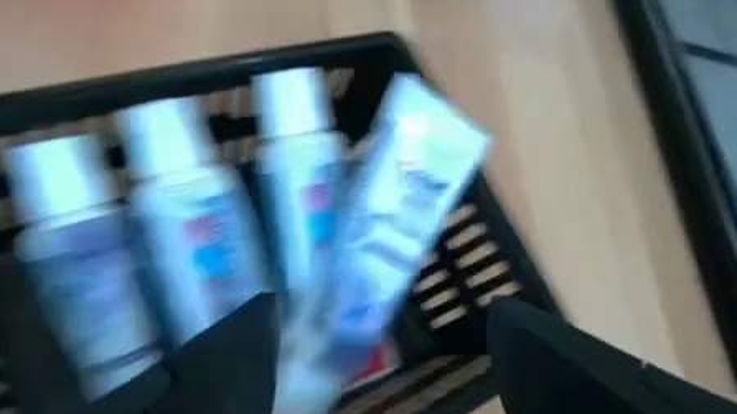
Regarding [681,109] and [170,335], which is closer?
[170,335]

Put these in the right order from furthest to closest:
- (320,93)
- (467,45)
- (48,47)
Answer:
(467,45)
(48,47)
(320,93)

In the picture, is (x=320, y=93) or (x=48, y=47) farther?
(x=48, y=47)

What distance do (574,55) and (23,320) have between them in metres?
0.29

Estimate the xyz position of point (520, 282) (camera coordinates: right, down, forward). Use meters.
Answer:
(0.045, 0.023, 0.162)

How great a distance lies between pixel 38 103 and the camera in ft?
0.40

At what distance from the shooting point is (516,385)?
0.09 metres

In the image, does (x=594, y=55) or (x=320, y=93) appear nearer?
(x=320, y=93)

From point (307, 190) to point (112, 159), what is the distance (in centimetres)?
5.1

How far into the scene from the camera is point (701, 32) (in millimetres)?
2199

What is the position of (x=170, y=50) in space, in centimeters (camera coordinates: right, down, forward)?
(-7.7, -6.1, 20.6)

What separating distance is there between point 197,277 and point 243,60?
61mm

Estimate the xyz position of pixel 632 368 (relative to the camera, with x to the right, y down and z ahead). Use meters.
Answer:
(0.036, 0.022, 0.074)

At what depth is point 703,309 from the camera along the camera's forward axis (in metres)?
0.26

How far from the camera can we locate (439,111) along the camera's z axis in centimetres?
15.5

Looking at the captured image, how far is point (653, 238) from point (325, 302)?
19.4 cm

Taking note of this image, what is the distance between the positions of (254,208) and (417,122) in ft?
0.17

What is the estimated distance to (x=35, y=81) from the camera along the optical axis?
17.9 centimetres

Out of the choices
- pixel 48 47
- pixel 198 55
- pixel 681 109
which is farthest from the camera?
pixel 681 109

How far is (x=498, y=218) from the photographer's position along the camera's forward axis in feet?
0.54

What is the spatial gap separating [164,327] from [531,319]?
91 millimetres

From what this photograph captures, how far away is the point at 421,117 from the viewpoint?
15.2cm

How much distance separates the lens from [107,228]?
12.3cm
